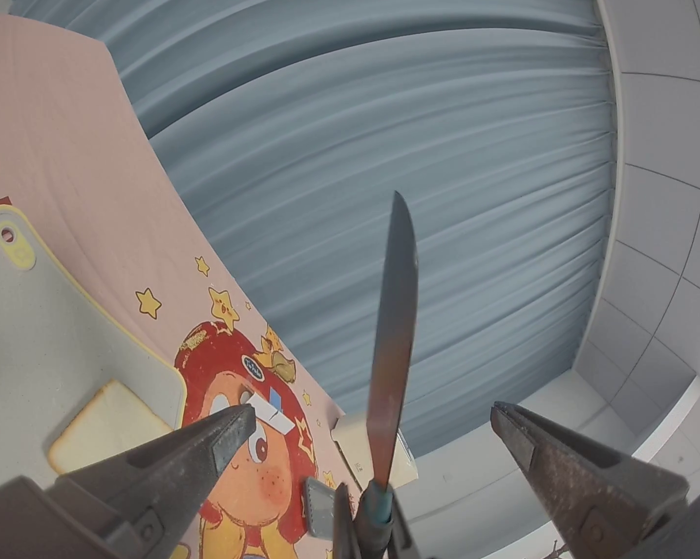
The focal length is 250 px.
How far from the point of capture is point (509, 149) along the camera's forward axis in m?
0.926

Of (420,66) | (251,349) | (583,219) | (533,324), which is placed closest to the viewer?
(251,349)

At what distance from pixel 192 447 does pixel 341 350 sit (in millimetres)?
1317

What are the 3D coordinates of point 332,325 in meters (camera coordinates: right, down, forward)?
(-0.085, 0.225, 1.235)

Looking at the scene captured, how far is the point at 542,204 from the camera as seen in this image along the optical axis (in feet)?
3.599

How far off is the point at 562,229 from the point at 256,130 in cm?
165.8

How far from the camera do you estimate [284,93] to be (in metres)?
0.704

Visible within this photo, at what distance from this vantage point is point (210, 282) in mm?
413

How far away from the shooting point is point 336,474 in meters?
0.495

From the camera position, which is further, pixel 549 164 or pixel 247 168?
pixel 549 164

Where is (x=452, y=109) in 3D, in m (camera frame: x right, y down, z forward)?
(0.387, -0.660, 0.819)

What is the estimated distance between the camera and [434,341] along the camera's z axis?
4.599 ft

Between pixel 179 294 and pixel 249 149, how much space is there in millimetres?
658

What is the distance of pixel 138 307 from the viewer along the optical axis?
0.774 feet

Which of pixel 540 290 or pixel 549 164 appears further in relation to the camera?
pixel 540 290

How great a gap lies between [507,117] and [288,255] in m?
1.109

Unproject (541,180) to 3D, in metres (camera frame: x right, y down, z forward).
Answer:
(0.957, -0.509, 1.026)

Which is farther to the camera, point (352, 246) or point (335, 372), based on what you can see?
point (335, 372)

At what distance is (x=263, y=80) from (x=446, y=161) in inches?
28.60

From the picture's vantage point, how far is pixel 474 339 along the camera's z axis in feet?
4.878

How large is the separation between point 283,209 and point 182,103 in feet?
1.698

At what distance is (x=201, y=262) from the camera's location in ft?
1.339

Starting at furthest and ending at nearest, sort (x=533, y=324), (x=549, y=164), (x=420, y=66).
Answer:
(x=533, y=324)
(x=549, y=164)
(x=420, y=66)
